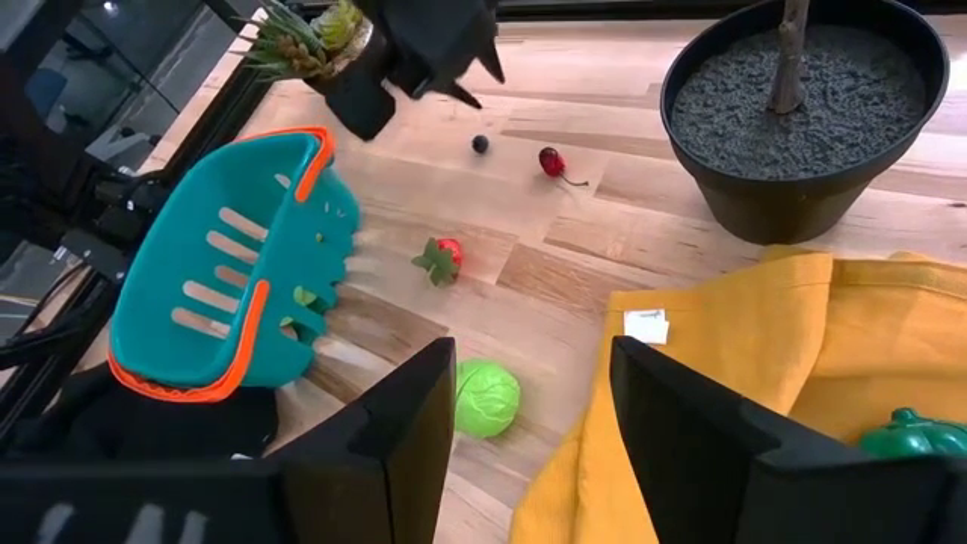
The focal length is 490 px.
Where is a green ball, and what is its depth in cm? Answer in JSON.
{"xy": [488, 387], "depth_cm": 30.3}
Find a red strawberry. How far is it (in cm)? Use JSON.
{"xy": [441, 259], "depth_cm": 37.5}
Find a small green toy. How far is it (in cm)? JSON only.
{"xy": [914, 435], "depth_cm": 20.9}
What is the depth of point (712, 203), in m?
0.303
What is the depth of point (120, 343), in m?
0.377
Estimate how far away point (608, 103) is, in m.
0.415
